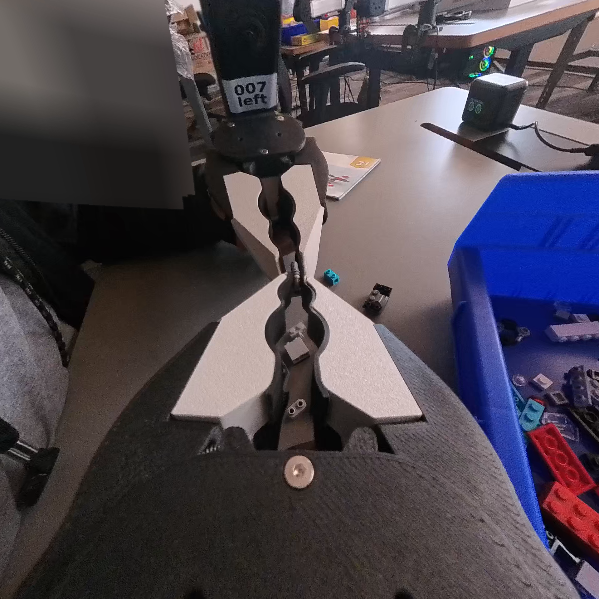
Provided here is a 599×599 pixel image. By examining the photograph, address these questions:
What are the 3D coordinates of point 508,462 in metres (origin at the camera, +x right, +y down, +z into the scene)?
(0.093, 0.072, 0.111)

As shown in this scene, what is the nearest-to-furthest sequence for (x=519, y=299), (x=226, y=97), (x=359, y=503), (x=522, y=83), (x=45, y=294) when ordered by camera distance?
(x=359, y=503), (x=226, y=97), (x=519, y=299), (x=45, y=294), (x=522, y=83)

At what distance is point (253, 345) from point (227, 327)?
14 mm

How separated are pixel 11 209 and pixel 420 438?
0.35 meters

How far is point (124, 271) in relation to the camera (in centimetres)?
33.9

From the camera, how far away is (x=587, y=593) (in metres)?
0.11

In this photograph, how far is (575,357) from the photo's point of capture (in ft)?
0.59

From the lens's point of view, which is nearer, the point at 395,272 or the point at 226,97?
the point at 226,97

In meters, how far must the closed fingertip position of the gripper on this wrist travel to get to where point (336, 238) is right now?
0.18

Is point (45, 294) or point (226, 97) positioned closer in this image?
point (226, 97)

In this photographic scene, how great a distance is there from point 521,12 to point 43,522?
1718 millimetres

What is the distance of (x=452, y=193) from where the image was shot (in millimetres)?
331

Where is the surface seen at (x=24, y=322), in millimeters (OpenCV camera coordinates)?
(-231, 20, 211)

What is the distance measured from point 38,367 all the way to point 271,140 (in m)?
0.27

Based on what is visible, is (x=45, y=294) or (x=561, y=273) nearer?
(x=561, y=273)

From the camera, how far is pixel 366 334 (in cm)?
9.2

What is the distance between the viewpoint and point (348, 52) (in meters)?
1.38

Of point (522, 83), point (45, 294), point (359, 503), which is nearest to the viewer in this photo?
point (359, 503)

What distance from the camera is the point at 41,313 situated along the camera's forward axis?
0.23m

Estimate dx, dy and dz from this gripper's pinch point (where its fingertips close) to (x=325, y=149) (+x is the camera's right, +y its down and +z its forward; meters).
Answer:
(0.051, -0.273, 0.329)

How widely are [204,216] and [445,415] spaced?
1.043 ft

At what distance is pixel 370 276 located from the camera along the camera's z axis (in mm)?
264

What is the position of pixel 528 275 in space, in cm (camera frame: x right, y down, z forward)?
(18.4, -2.0, 20.2)

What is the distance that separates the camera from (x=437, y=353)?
7.91 inches

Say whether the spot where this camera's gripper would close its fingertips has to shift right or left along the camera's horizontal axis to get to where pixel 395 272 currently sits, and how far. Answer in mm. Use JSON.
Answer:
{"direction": "right", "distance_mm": 101}

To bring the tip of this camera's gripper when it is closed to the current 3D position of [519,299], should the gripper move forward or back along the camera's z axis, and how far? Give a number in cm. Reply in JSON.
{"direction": "forward", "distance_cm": 6.3}

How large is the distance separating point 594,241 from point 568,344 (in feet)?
0.24
